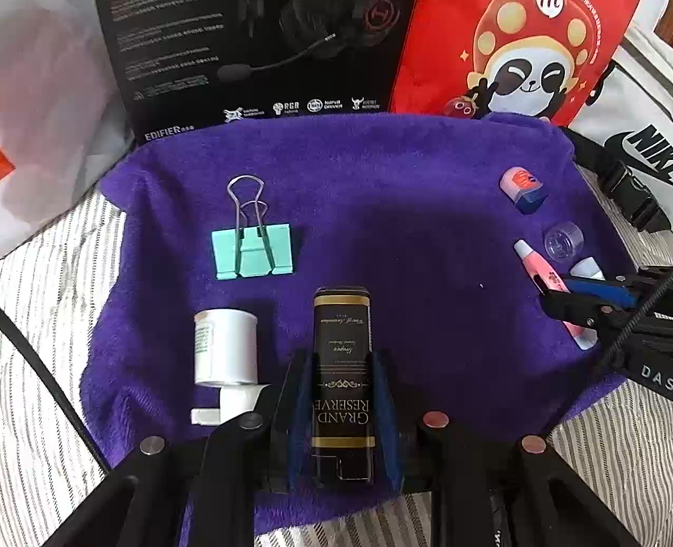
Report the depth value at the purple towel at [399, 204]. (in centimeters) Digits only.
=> 20.6
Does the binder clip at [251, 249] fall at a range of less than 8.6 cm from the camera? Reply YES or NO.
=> NO
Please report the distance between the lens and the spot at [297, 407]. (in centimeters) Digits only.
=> 8.5
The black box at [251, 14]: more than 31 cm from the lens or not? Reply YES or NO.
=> NO
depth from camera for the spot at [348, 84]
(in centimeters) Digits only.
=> 21.9
